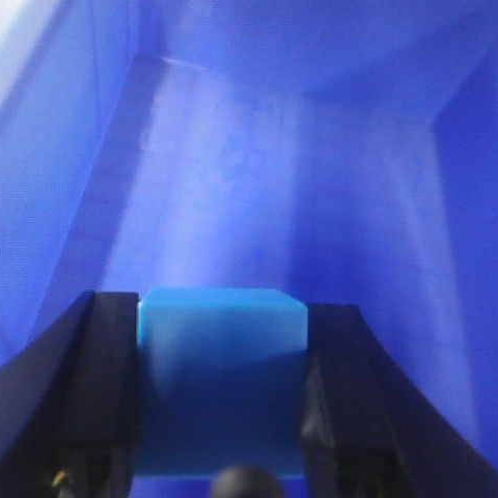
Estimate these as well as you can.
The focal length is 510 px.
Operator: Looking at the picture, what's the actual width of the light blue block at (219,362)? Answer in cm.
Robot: roughly 3.1 cm
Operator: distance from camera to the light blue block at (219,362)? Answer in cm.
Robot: roughly 9.8 cm
